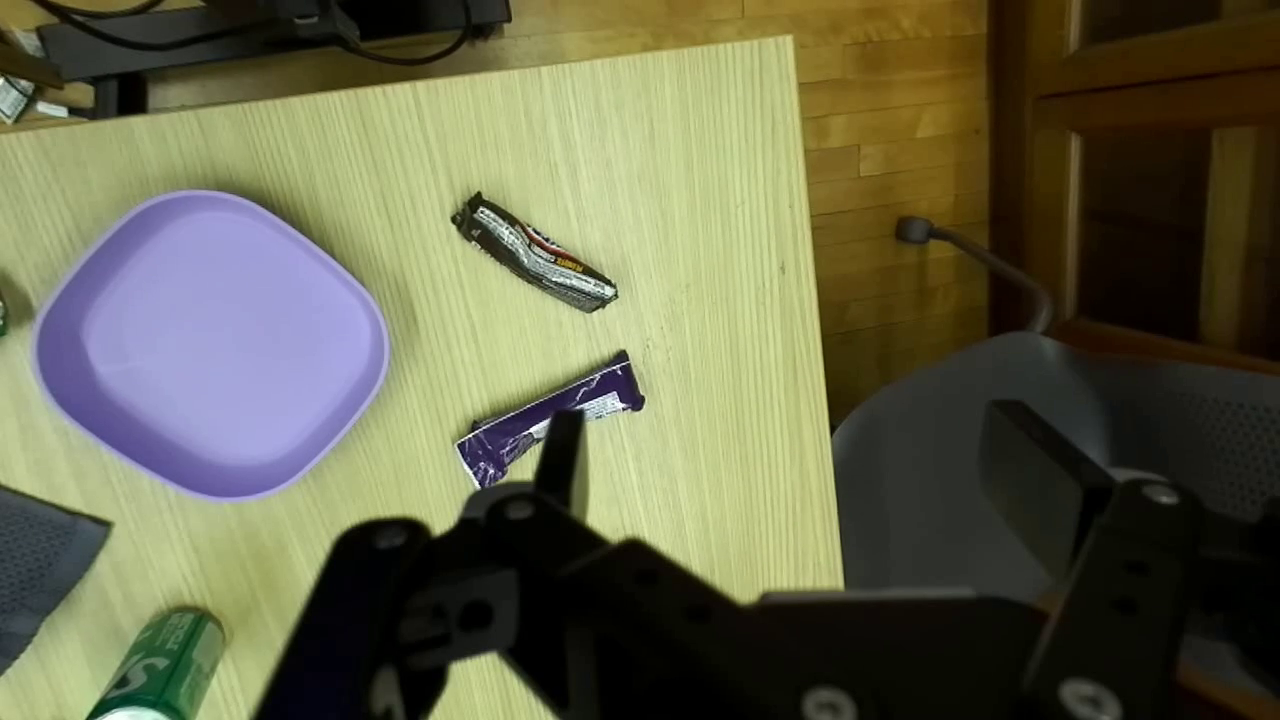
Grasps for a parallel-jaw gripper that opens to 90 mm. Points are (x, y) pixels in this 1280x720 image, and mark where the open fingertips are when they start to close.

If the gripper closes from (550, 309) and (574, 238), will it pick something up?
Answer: Yes

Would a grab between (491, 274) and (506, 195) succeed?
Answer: Yes

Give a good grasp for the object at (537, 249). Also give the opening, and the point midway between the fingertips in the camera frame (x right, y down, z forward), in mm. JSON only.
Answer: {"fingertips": [[493, 297], [556, 206]], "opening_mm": 80, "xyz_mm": [-88, -72, 528]}

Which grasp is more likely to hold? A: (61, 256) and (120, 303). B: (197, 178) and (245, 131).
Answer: A

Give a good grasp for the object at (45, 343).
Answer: [[319, 405], [360, 433]]

